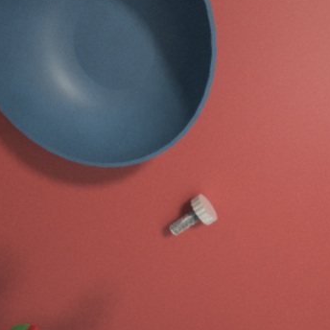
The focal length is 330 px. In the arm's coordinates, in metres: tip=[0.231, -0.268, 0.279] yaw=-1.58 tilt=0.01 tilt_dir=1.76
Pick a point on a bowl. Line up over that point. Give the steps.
Bowl: at (94, 64)
Going straight down, the gripper lands at: (207, 129)
Offset right in the image ≈ -0.089 m
Offset up in the image ≈ 0.051 m
Image right, in the arm's axes = (cos(yaw), sin(yaw)) = (cos(-1.58), sin(-1.58)) = (-0.009, -1.000)
Image up, in the arm's axes = (-sin(yaw), cos(yaw)) = (1.000, -0.009)
Move = offset right * image right + offset up * image up = -0.089 * (-0.009, -1.000) + 0.051 * (1.000, -0.009) = (0.052, 0.089) m
Goal = tip + move = (0.231, -0.268) + (0.052, 0.089) = (0.283, -0.179) m
Distance to move = sqrt(0.052^2 + 0.089^2) = 0.103 m
Lined up before moving (within 0.02 m)? 0.103 >= 0.02, so no
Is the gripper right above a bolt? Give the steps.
Bolt: at (198, 211)
Going straight down, the gripper lands at: (207, 129)
Offset right in the image ≈ -0.008 m
Offset up in the image ≈ -0.066 m
Image right, in the arm's axes = (cos(yaw), sin(yaw)) = (cos(-1.58), sin(-1.58)) = (-0.009, -1.000)
Image up, in the arm's axes = (-sin(yaw), cos(yaw)) = (1.000, -0.009)
Move = offset right * image right + offset up * image up = -0.008 * (-0.009, -1.000) + (-0.066) * (1.000, -0.009) = (-0.066, 0.009) m
Goal = tip + move = (0.231, -0.268) + (-0.066, 0.009) = (0.165, -0.259) m
Distance to move = sqrt((-0.066)^2 + 0.009^2) = 0.067 m
Lined up (within 0.02 m)? 0.067 >= 0.02, so no
